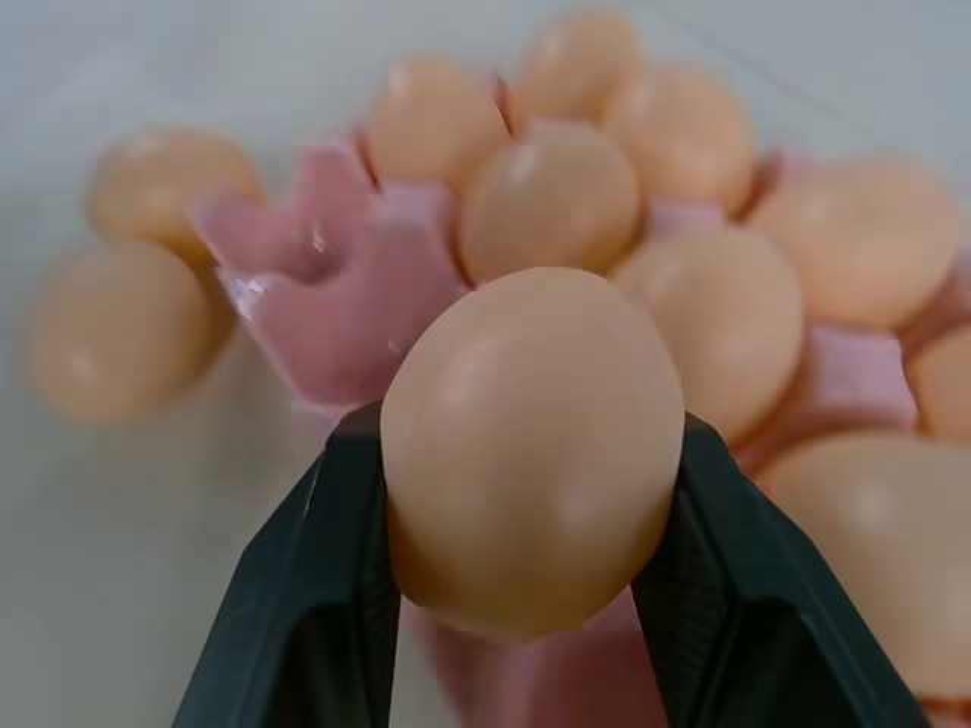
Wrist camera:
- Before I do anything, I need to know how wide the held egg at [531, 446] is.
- Approx. 34 mm.
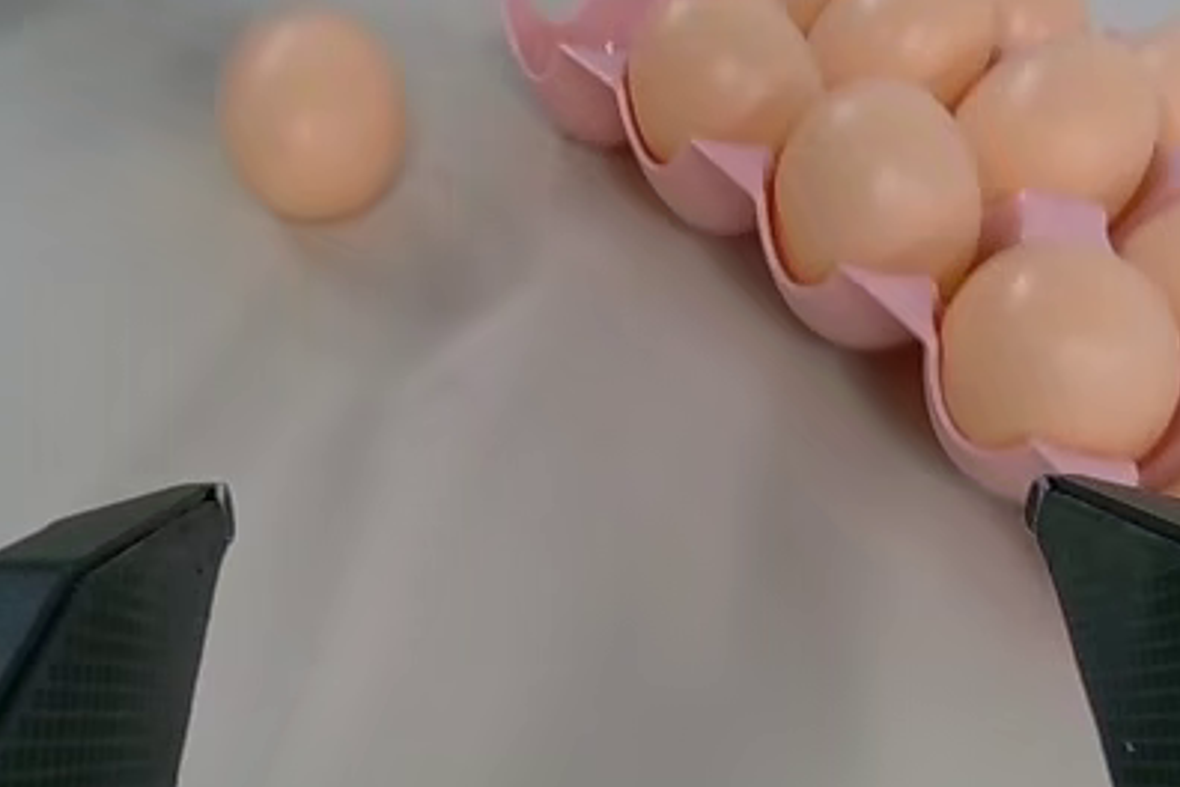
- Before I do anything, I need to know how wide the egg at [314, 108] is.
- Approx. 36 mm.
